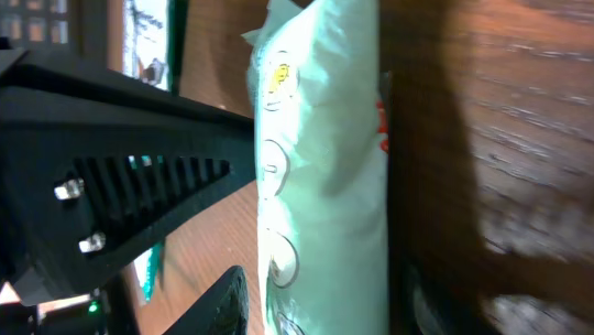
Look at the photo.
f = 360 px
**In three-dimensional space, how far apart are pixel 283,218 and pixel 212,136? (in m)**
The distance is about 0.048 m.

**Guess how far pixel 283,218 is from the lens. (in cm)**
It's roughly 8.1 cm from the lens.

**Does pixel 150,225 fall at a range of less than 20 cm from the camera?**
Yes.

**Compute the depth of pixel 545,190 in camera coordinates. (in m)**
It's about 0.067 m away.

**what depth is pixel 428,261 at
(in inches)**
The camera is 3.6 in from pixel 428,261.

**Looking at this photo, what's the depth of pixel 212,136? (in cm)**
Looks like 11.6 cm.

